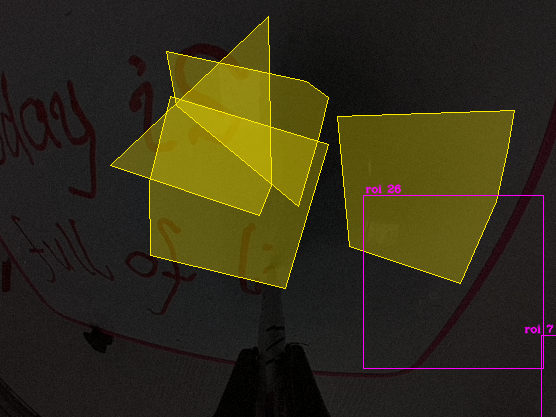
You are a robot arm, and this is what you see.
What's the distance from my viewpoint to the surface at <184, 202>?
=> 12.7 cm
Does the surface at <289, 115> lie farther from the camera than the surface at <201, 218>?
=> No
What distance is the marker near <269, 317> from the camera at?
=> 10.6 cm
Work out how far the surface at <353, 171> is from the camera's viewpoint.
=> 10.6 cm
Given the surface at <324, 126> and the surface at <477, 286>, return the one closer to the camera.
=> The surface at <324, 126>
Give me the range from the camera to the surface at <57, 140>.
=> 11.6 cm
